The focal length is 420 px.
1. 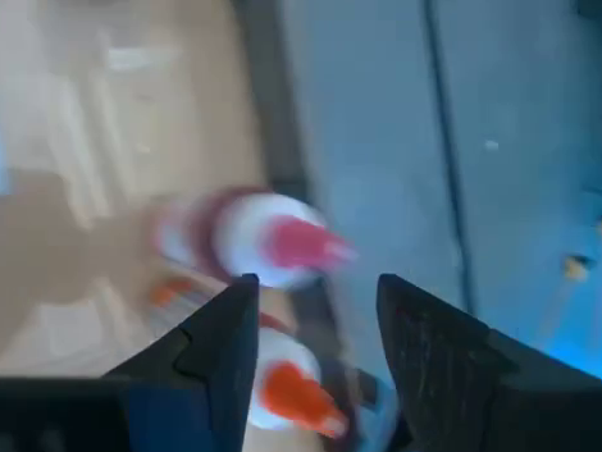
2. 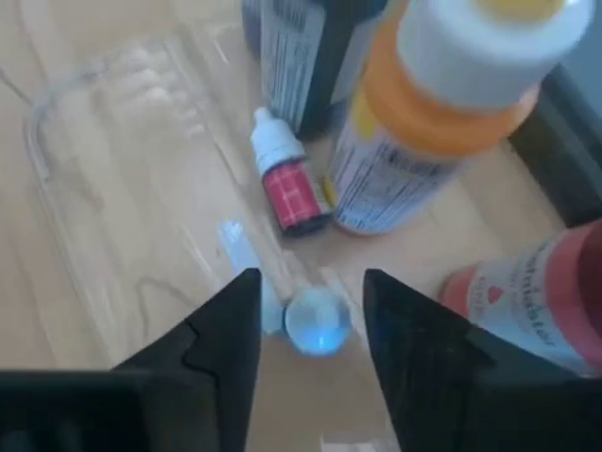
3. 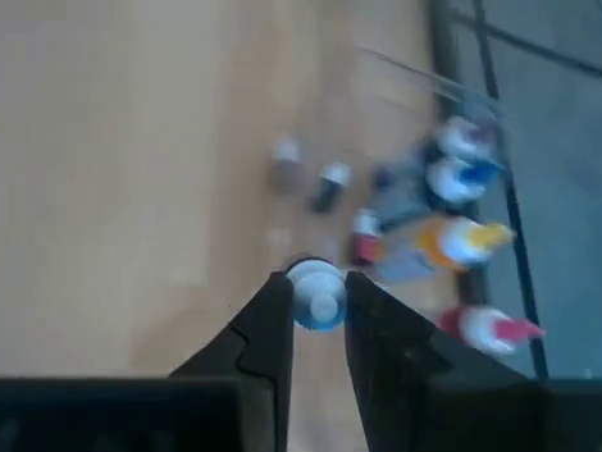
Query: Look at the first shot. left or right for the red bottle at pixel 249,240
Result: Left
